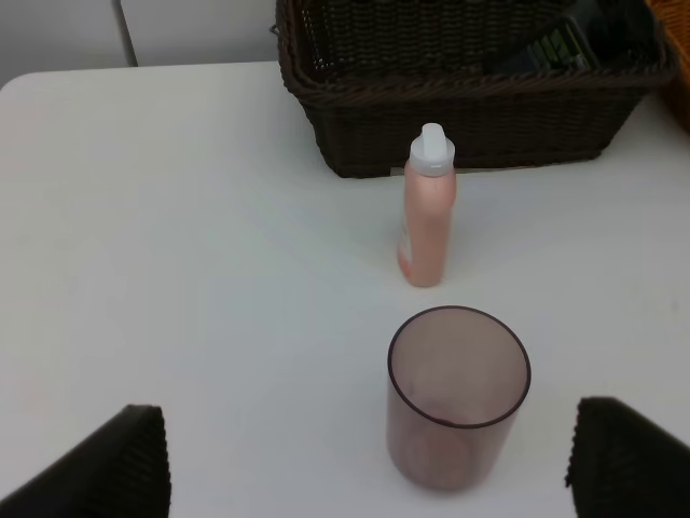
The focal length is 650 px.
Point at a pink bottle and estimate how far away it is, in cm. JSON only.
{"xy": [429, 173], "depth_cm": 40.7}
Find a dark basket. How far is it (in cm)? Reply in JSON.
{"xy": [374, 69], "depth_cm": 62.4}
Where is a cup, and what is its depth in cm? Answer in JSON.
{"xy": [458, 366], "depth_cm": 36.9}
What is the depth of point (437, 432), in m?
0.301
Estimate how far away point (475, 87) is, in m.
0.464
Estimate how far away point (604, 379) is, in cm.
42.4
